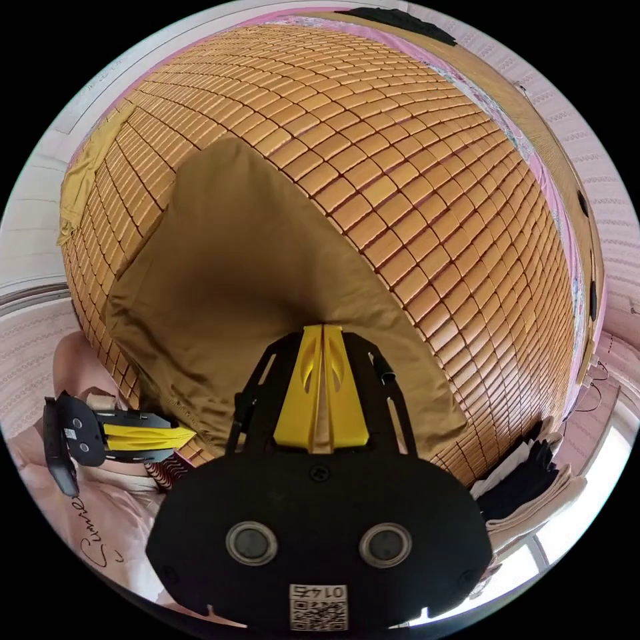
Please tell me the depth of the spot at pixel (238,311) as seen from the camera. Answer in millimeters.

173 millimeters

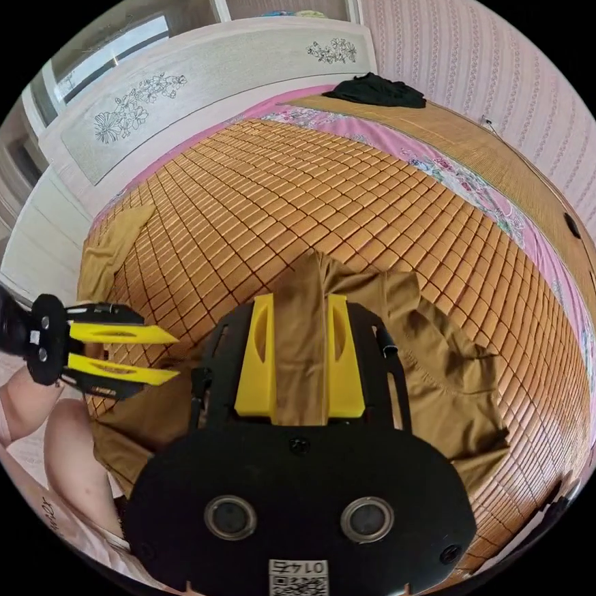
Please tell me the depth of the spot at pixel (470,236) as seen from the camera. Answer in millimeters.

254 millimeters

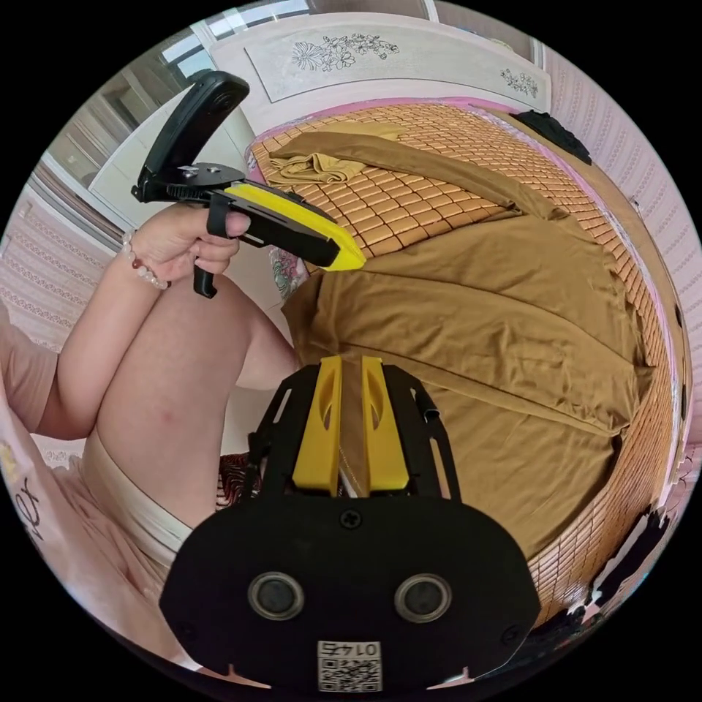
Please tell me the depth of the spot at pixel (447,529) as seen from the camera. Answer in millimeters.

39 millimeters

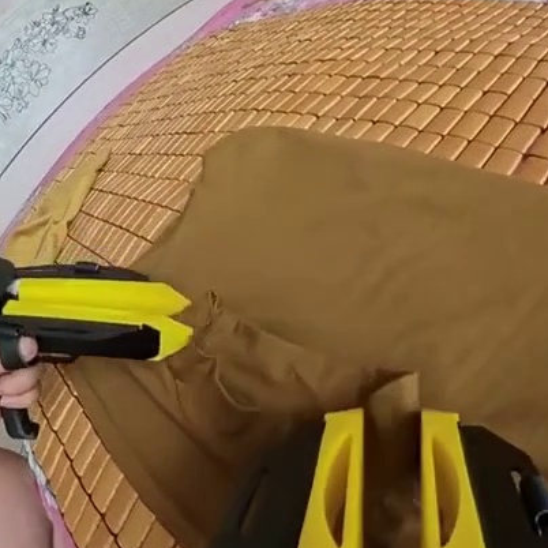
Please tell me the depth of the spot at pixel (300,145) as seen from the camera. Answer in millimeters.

360 millimeters

